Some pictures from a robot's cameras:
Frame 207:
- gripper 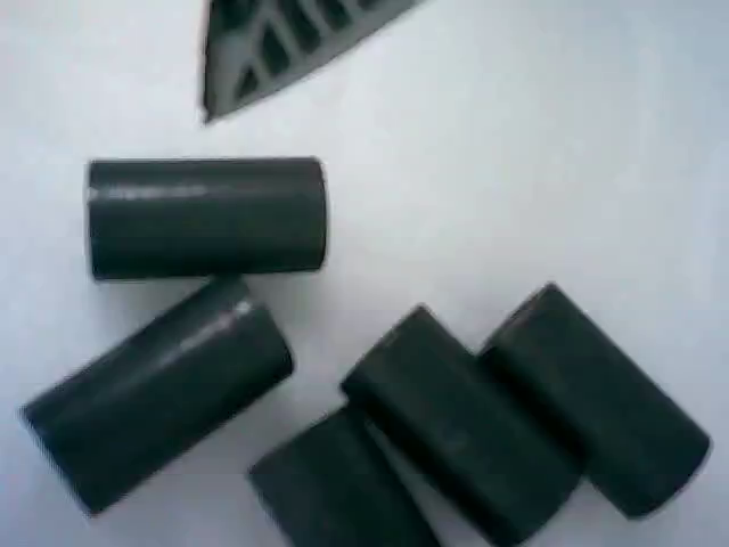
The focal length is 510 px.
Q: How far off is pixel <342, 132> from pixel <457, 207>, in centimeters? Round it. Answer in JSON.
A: {"value_cm": 5}
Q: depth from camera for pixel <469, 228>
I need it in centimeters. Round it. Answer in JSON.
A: {"value_cm": 19}
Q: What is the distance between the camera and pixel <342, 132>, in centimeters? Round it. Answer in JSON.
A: {"value_cm": 18}
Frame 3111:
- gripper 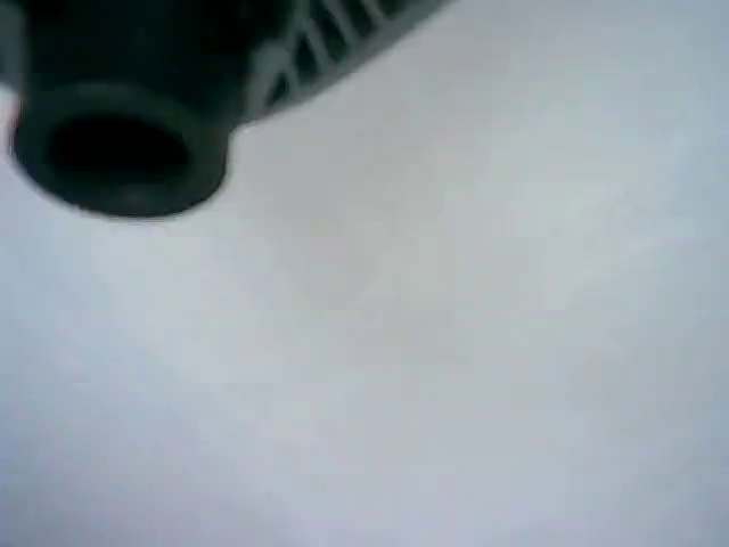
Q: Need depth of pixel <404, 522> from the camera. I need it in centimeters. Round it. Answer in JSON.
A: {"value_cm": 20}
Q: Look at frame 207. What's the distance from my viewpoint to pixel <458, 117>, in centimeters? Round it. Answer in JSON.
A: {"value_cm": 18}
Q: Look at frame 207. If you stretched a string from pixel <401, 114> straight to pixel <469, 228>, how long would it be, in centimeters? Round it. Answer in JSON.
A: {"value_cm": 5}
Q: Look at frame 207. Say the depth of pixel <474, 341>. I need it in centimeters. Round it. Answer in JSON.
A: {"value_cm": 20}
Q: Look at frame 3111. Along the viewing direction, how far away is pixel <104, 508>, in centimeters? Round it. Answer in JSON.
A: {"value_cm": 19}
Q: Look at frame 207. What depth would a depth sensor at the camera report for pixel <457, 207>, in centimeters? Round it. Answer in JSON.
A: {"value_cm": 19}
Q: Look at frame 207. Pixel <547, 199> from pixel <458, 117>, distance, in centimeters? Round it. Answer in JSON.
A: {"value_cm": 4}
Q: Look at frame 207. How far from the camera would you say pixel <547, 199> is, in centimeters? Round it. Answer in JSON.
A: {"value_cm": 19}
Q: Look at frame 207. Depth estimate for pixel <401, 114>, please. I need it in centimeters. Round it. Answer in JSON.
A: {"value_cm": 18}
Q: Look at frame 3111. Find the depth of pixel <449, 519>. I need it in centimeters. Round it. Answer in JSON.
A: {"value_cm": 21}
